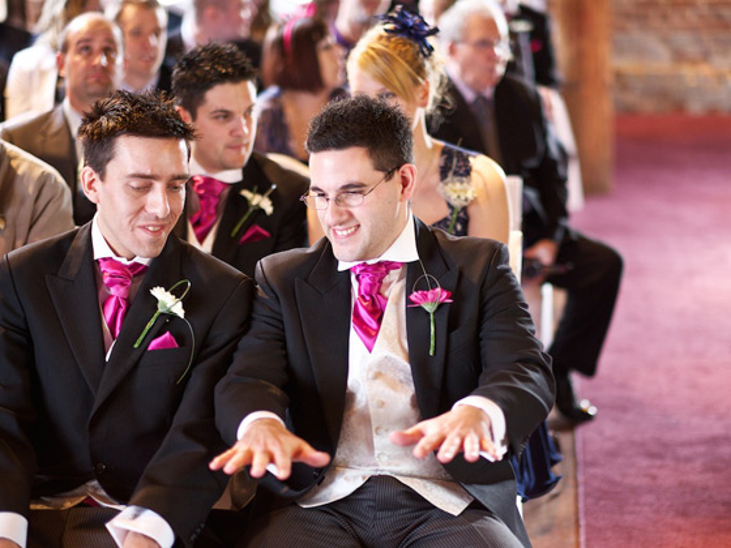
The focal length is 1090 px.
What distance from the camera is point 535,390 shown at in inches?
92.5

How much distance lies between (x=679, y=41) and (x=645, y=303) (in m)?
8.73

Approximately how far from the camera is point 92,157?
2584mm

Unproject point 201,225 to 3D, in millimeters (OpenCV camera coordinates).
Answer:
(-532, -159, 3552)

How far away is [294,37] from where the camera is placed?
4.95 meters

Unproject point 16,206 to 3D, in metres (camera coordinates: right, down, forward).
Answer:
(-1.04, -0.20, 3.28)

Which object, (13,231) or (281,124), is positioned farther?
(281,124)

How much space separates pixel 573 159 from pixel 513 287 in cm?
448

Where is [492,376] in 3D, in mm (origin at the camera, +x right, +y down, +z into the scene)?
(273, 220, 2345)

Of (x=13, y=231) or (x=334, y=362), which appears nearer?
(x=334, y=362)

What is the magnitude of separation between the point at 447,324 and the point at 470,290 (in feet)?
0.34

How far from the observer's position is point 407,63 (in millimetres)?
3522

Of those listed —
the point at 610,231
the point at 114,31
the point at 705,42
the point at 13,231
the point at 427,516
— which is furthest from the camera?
the point at 705,42

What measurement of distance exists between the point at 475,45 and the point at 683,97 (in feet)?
34.0

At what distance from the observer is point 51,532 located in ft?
8.04

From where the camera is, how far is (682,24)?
14016mm

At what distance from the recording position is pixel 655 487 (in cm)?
389

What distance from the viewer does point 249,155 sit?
11.9 ft

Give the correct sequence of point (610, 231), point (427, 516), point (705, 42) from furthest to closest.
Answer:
point (705, 42) → point (610, 231) → point (427, 516)

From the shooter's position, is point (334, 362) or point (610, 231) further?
point (610, 231)

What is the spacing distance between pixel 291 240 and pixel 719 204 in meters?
6.25

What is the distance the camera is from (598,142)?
31.1 feet

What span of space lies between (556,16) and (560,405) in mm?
6085
